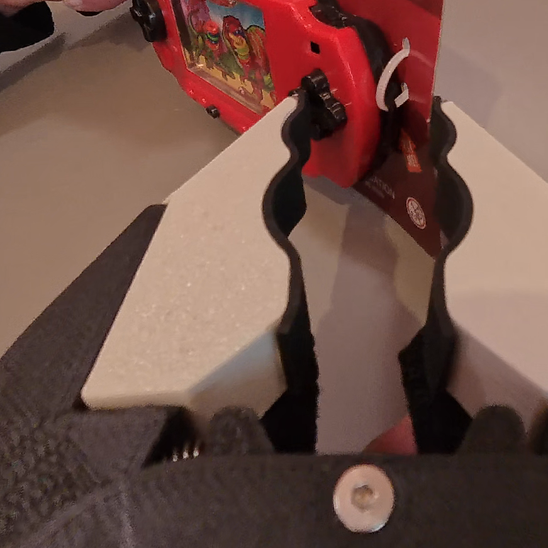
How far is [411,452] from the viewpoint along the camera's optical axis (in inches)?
6.54

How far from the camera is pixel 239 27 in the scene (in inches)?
6.44

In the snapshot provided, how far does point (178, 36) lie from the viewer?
0.674 ft

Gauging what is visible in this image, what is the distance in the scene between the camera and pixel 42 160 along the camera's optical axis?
340mm

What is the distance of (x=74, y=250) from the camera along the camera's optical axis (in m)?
0.288

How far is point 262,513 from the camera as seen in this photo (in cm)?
5.6

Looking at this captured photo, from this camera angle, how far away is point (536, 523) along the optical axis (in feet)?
0.168

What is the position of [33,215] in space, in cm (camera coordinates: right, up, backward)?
(-13.2, 4.0, -31.9)

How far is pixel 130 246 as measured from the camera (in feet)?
0.297

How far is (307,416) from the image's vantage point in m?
0.187
